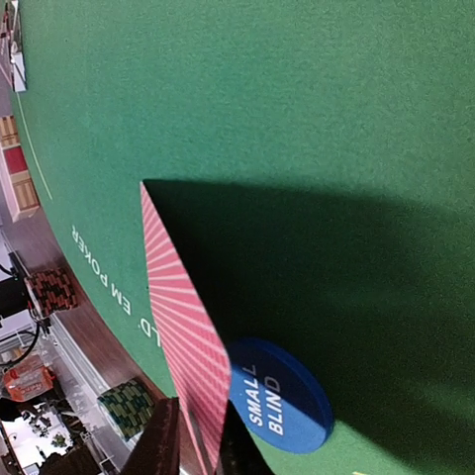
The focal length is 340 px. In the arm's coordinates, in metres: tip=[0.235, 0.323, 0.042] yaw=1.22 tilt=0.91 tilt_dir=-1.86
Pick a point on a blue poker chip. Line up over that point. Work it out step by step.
Blue poker chip: pixel (281, 403)
Where the gripper would land: (246, 379)
Offset right in the picture ≈ 0.015 m
Offset up in the picture ≈ 0.000 m
Picture right, in the arm's axes = (cos(yaw), sin(yaw)) = (cos(1.22), sin(1.22)) = (0.344, 0.939)
Picture up, in the arm's axes = (-sin(yaw), cos(yaw)) = (-0.939, 0.344)
Move = offset right × picture right + offset up × picture up = 0.015 × (0.344, 0.939) + 0.000 × (-0.939, 0.344) = (0.005, 0.014) m
Target = tip + move = (0.235, 0.323) + (0.005, 0.014) = (0.240, 0.337) m
Distance to move = √(0.005² + 0.014²) = 0.015 m
Lined up before the move (within 0.02 m)? 0.015 < 0.02, so yes
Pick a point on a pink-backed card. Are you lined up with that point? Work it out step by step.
Pink-backed card: pixel (200, 396)
Where the gripper would land: (246, 379)
Offset right in the picture ≈ 0.005 m, ignoring height (the point only appears left of the landing spot because of the viewpoint)
Offset up in the picture ≈ 0.017 m, ignoring height (the point only appears below the landing spot because of the viewpoint)
Picture right, in the arm's axes = (cos(yaw), sin(yaw)) = (cos(1.22), sin(1.22)) = (0.344, 0.939)
Picture up, in the arm's axes = (-sin(yaw), cos(yaw)) = (-0.939, 0.344)
Move = offset right × picture right + offset up × picture up = 0.005 × (0.344, 0.939) + 0.017 × (-0.939, 0.344) = (-0.014, 0.011) m
Target = tip + move = (0.235, 0.323) + (-0.014, 0.011) = (0.221, 0.334) m
Distance to move = √((-0.014)² + 0.011²) = 0.018 m
Lined up (within 0.02 m)? 0.018 < 0.02, so yes
